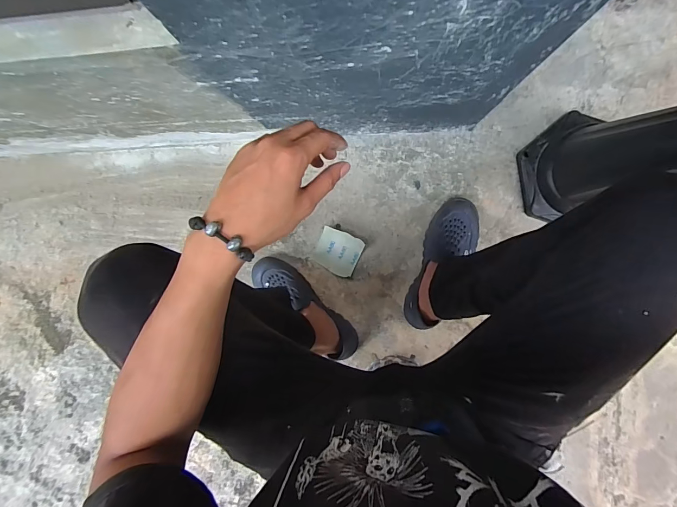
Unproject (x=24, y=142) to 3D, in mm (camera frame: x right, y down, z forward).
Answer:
(-647, -230, 758)

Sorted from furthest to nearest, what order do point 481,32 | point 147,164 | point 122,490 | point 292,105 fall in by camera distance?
point 147,164 > point 292,105 > point 481,32 > point 122,490

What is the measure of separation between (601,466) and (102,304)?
40.36 inches

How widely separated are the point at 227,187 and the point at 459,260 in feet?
1.461

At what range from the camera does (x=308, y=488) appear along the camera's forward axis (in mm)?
328

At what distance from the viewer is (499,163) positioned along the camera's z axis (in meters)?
0.790

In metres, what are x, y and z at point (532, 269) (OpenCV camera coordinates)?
(0.232, 0.019, 0.440)

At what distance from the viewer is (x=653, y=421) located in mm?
802

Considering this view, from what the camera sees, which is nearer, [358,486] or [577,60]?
[358,486]

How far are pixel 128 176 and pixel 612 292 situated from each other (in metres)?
0.943

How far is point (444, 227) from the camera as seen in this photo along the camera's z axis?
2.492ft

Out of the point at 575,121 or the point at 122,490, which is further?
the point at 575,121

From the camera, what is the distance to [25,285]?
2.864 feet

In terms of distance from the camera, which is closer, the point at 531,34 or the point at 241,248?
the point at 241,248

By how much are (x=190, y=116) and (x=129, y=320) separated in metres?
0.361

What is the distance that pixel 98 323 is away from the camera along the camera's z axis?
1.299ft

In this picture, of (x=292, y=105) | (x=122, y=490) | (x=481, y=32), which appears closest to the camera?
(x=122, y=490)

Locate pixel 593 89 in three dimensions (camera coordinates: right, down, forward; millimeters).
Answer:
(537, -345, 774)

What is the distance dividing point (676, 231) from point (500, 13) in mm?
247

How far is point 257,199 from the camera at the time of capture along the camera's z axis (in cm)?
31.6

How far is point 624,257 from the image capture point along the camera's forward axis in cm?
34.5

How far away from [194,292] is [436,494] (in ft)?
0.885

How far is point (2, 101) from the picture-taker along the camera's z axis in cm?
51.1
